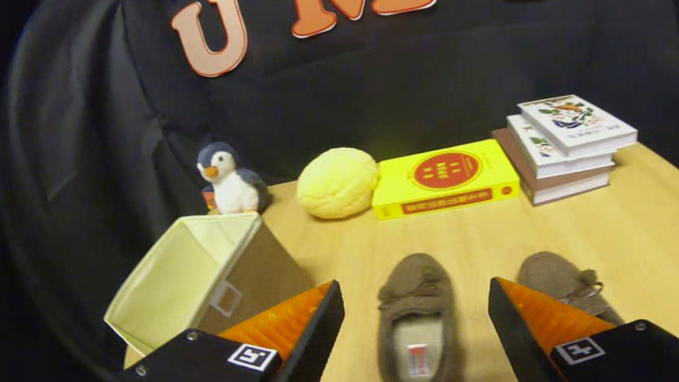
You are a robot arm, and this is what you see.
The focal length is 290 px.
In three-dimensional space, how far apart are the round yellow plush ball seen at (338, 182) and the yellow book seen at (446, 178)?
=> About 18.6 centimeters, straight-line.
In three-dimensional space, how far apart are the plush penguin seen at (229, 180) and the spot at (643, 290)?
=> About 74.8 centimeters, straight-line.
In three-dimensional space, how far apart are the spot at (511, 308) and the spot at (265, 31)?
=> About 78.4 centimeters, straight-line.
